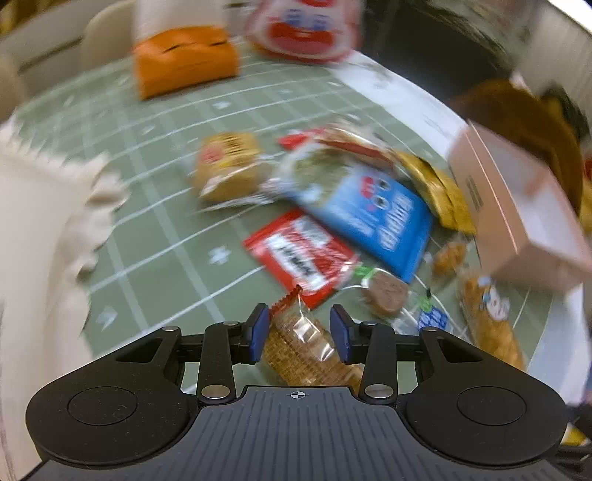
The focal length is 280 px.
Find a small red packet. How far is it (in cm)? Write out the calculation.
Pixel: (303, 254)
Edge pixels: (272, 222), (337, 287)
Apparent size = sqrt((337 - 272)**2 + (287 - 222)**2) = 92 px
True size ~ 7.3 cm
Depth = focal length * true size / apparent size = 280 * 7.3 / 92 = 22.2 cm
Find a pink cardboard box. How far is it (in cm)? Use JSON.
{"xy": [529, 238], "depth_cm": 18.0}
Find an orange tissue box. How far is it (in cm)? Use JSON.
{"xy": [175, 59], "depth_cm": 28.1}
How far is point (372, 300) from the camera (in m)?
0.19
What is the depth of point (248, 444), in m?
0.04
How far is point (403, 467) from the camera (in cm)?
3.6
